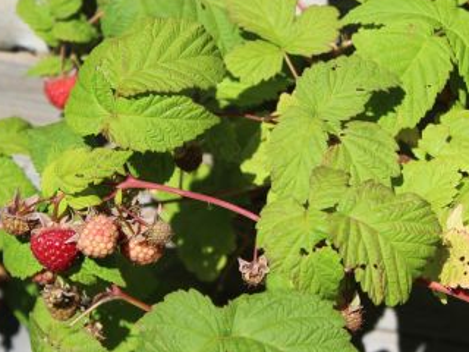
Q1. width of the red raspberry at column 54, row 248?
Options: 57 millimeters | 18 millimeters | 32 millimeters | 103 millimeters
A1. 18 millimeters

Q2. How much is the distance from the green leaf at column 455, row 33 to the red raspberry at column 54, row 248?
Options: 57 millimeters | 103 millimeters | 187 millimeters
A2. 187 millimeters

